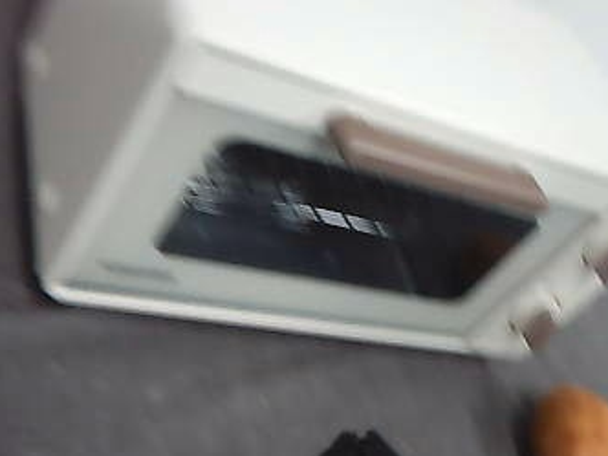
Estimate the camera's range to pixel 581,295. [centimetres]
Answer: The camera is 57.0 centimetres from pixel 581,295.
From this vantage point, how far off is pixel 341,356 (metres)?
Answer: Depth: 0.565 metres.
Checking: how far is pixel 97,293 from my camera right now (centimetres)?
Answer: About 44.9 centimetres.
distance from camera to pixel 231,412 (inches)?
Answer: The camera is 19.0 inches from pixel 231,412.
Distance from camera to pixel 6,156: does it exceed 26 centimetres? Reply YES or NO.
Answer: YES
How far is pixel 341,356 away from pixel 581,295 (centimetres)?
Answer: 17.4 centimetres or so.
